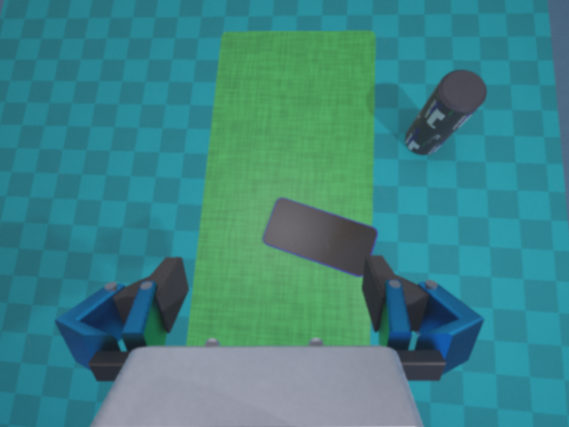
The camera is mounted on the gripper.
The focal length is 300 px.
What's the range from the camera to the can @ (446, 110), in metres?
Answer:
0.347 metres
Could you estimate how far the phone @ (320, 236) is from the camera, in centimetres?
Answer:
44.8 centimetres
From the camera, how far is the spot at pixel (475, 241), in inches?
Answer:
17.1 inches
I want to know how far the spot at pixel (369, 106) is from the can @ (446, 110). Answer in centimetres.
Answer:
15.9 centimetres
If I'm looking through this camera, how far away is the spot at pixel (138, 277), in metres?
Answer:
0.471 metres
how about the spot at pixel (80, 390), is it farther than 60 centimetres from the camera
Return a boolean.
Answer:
false
